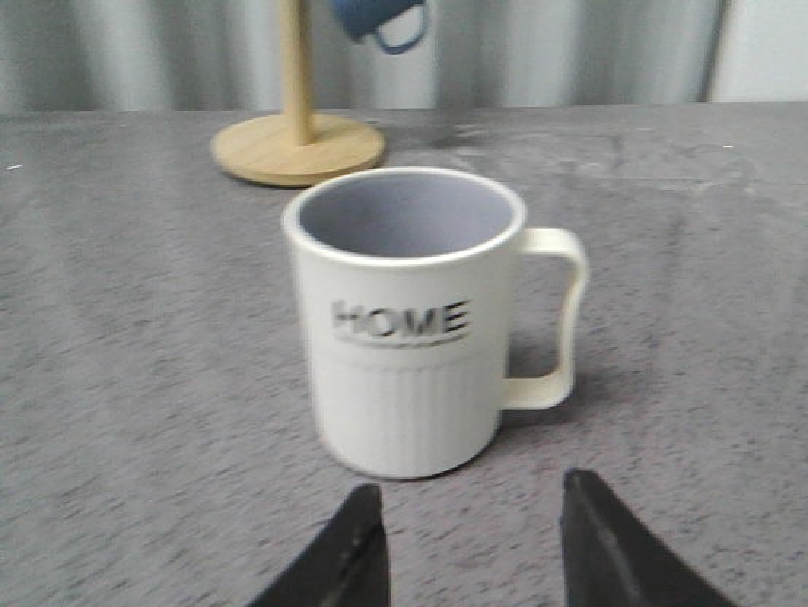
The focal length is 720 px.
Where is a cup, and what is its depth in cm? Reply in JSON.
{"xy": [406, 394], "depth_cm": 25.5}
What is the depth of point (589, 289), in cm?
40.8
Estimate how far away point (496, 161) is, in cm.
57.3
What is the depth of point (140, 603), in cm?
23.2
